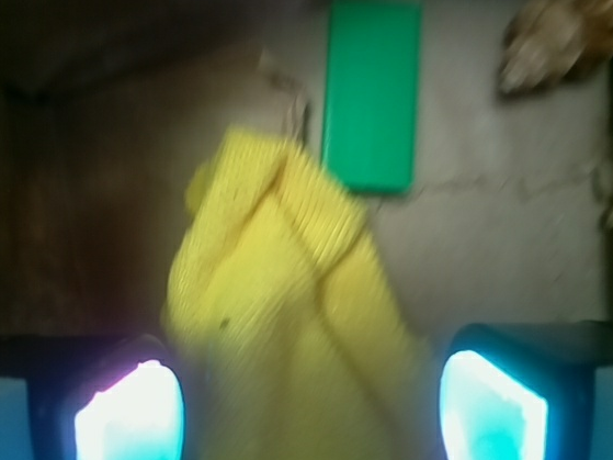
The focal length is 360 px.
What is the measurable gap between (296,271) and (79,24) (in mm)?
105

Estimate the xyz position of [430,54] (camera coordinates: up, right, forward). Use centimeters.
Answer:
(6.1, 4.3, 12.3)

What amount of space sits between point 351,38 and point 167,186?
0.080 metres

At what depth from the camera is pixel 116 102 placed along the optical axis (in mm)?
129

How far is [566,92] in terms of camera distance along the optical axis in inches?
4.75

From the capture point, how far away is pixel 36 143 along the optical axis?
0.125 metres

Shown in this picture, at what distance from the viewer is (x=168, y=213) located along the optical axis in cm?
12.9

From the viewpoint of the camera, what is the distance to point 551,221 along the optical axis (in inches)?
4.84

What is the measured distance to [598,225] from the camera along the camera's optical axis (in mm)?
122

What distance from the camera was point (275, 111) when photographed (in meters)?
0.122

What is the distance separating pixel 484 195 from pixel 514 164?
1.5cm

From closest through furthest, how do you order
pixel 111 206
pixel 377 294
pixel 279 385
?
pixel 279 385
pixel 377 294
pixel 111 206

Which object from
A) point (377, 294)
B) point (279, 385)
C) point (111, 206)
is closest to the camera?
point (279, 385)

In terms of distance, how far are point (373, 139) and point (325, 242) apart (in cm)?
3.6

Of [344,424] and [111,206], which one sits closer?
[344,424]

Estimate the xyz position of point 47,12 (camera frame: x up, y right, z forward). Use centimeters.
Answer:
(6.5, -7.7, 9.8)

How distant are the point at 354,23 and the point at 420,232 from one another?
0.072m

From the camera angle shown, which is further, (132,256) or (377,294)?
(132,256)

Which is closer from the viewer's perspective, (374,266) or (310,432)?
(310,432)

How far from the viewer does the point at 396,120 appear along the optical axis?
0.368ft

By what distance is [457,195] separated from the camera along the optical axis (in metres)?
0.125

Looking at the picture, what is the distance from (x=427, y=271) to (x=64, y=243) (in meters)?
0.133

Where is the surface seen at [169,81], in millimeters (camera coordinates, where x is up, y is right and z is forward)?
(53, -49, 127)
